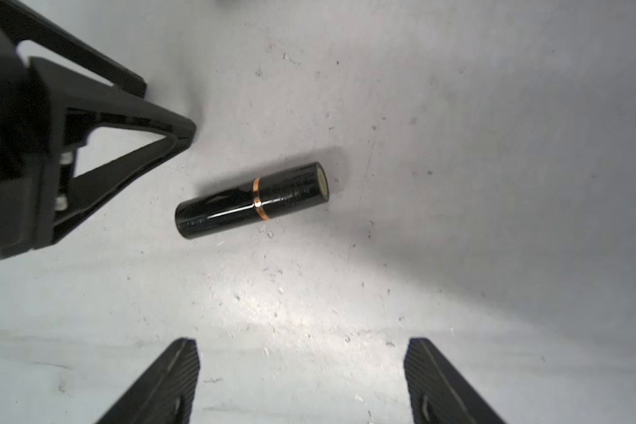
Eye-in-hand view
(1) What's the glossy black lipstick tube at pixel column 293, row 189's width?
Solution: 1.8 centimeters
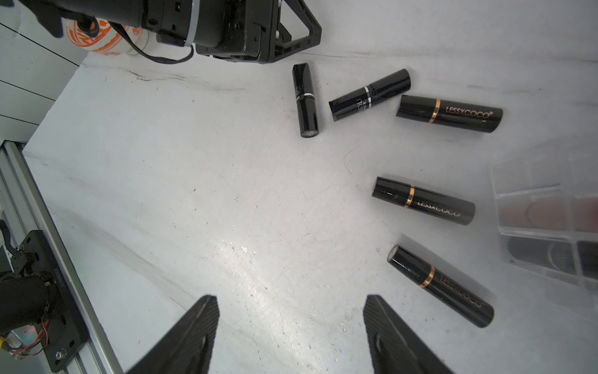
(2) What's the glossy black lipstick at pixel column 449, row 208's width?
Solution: 1.8 centimeters
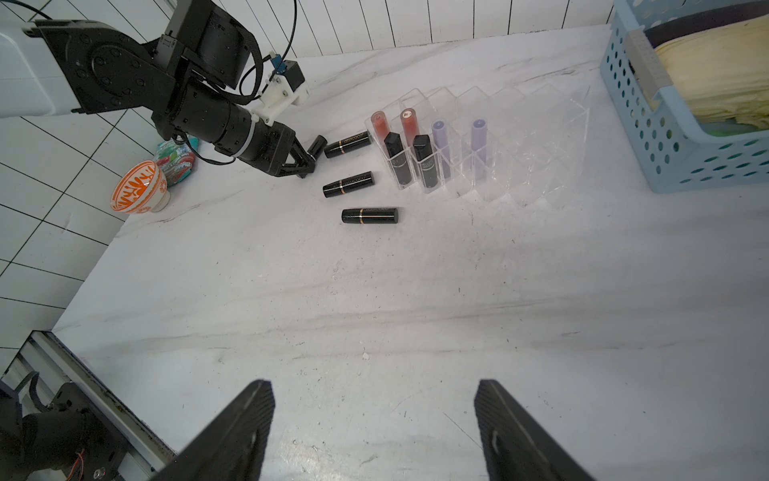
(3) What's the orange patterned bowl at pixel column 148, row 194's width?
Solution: 11.5 centimeters
